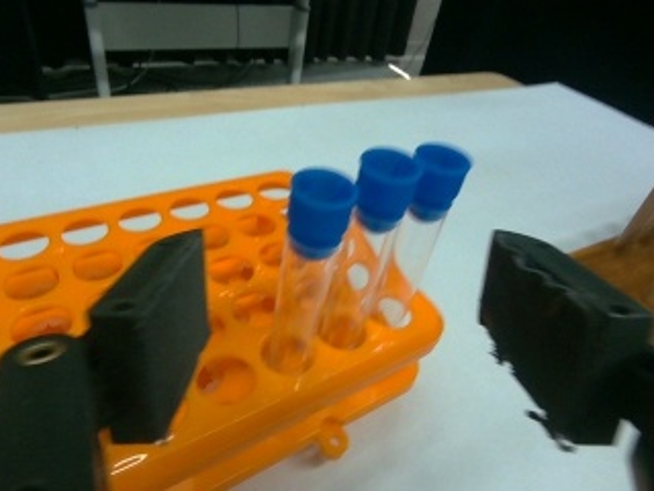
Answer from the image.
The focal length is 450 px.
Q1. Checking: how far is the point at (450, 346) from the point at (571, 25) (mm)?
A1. It's about 1154 millimeters.

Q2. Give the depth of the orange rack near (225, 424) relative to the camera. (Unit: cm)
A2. Depth: 12.7 centimeters.

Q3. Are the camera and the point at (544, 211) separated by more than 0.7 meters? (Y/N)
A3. N

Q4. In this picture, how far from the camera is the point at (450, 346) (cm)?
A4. Depth: 22.8 centimeters.

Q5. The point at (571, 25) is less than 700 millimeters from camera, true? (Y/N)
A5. N

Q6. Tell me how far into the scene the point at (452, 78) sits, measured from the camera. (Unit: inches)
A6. 25.1 inches.

